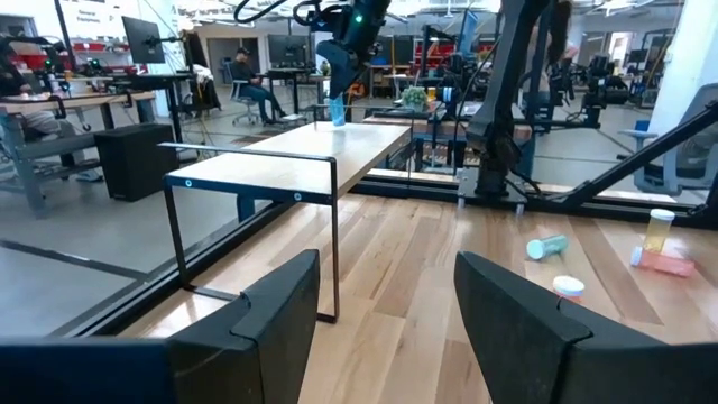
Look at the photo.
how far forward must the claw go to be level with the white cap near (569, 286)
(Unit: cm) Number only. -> 19.7
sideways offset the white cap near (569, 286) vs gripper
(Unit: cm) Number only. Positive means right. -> 18.5
